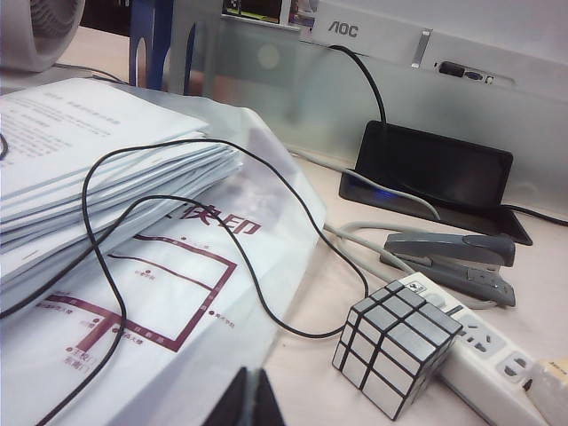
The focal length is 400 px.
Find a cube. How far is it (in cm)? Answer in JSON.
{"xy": [397, 339], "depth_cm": 25.4}
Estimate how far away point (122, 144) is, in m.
0.366
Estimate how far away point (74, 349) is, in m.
0.239
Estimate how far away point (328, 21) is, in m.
0.804
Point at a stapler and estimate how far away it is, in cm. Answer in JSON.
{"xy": [435, 255], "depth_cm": 41.0}
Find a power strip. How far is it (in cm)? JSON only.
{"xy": [485, 367], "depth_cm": 27.8}
